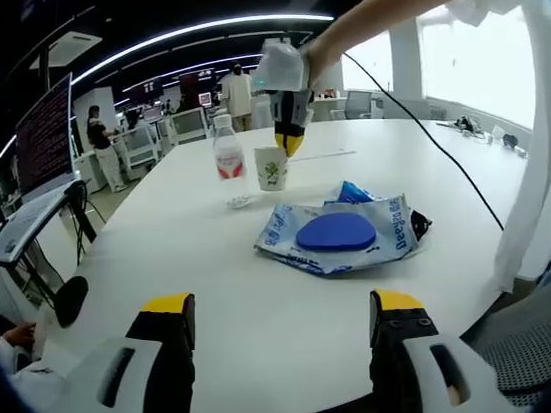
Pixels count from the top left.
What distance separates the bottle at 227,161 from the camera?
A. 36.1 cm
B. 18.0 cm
A
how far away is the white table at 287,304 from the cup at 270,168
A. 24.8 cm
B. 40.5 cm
A
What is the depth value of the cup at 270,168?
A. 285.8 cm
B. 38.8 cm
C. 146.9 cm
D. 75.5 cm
B
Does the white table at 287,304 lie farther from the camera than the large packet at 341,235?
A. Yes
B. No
B
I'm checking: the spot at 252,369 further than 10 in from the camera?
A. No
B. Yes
A
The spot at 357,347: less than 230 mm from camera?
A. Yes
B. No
A
